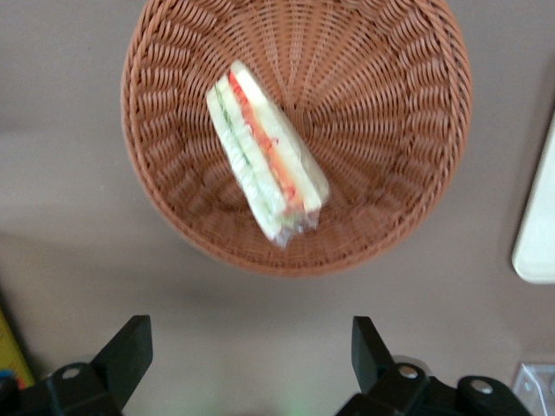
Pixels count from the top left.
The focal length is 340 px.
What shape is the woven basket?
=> The woven basket is round.
Is the distance from the camera to pixel (188, 355) smaller than the distance from the camera to the sandwich located at (264, 164)? Write 1 for yes and 0 for no.
=> 0
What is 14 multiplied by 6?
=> It's 84.
Camera distance of pixel (398, 13) (metres)? Roughly is fine.
=> 0.26m.
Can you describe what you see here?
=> I see a wrapped sandwich in a wicker basket on a grey surface, with my black gripper fingers at the bottom and parts of other objects at the edges.
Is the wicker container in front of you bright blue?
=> No, the wicker container is reddish-brown.
Could you tell me how far apart the sandwich located at (264, 164) and the round reddish-brown wicker basket located at (392, 128) really are (metres)? Roughly is fine.
=> 0.14m.
From the camera's viewpoint, is the round reddish-brown wicker basket located at (392, 128) closer in than the point located at (537, 234)? Write 1 for yes and 0 for no.
=> 1
